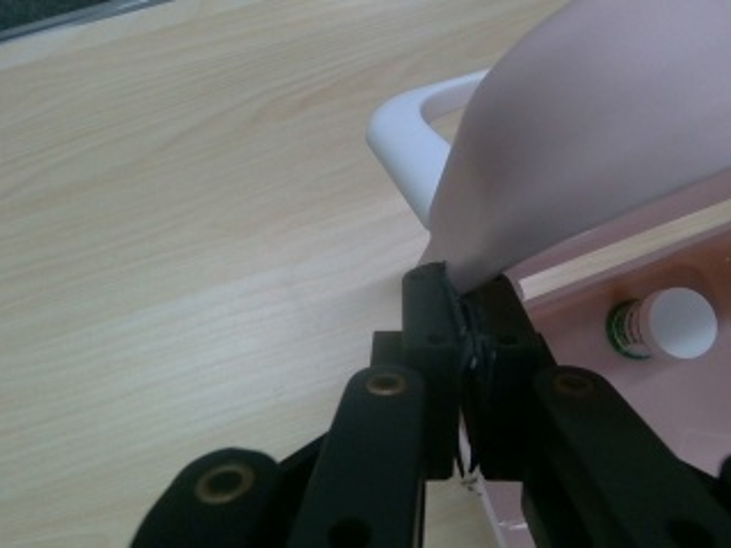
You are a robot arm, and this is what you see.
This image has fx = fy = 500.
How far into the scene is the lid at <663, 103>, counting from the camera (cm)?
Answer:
I'd estimate 6.0 centimetres.
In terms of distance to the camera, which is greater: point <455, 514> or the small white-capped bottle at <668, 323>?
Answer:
Point <455, 514>, it's more distant.
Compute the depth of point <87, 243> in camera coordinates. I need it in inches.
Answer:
Depth: 13.6 inches.
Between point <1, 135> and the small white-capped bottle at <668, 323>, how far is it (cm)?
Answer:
Roughly 44.9 centimetres.
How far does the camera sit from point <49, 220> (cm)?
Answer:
I'd say 34.9 centimetres.
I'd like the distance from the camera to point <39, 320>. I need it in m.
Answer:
0.337 metres.
